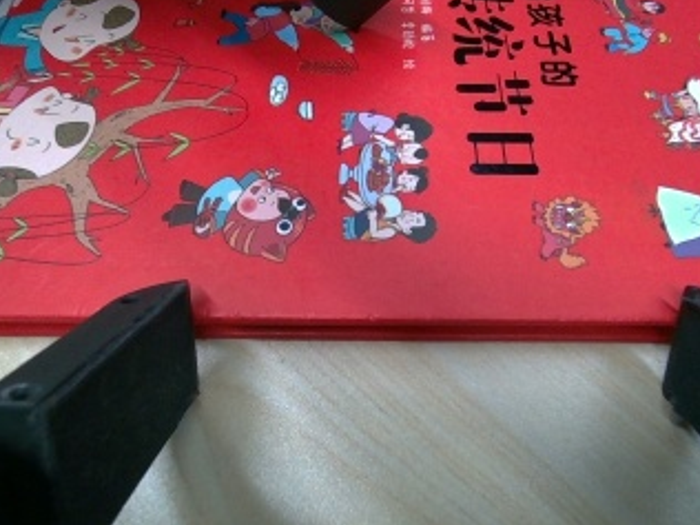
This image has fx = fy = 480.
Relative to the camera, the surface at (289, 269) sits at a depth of 0.097 m.
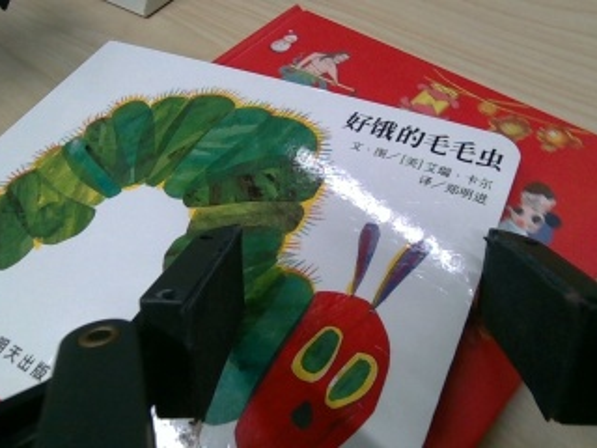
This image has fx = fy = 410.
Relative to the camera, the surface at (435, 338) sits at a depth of 0.091 m.
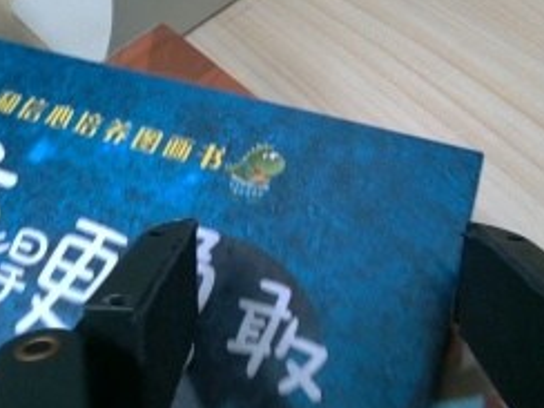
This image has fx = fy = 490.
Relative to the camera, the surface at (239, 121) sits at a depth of 0.116 m.
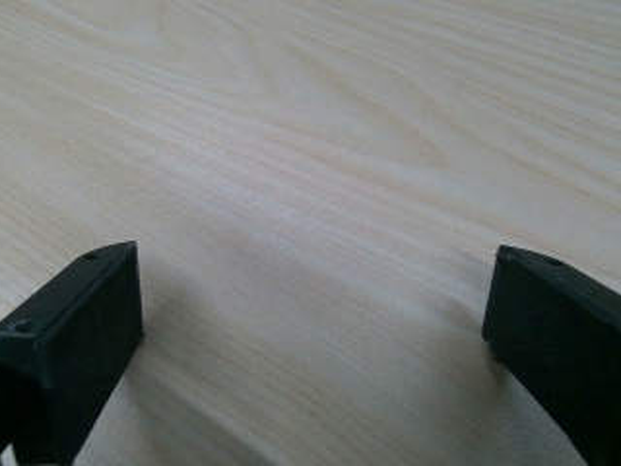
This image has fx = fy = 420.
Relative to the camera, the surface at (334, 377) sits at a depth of 0.096 m.
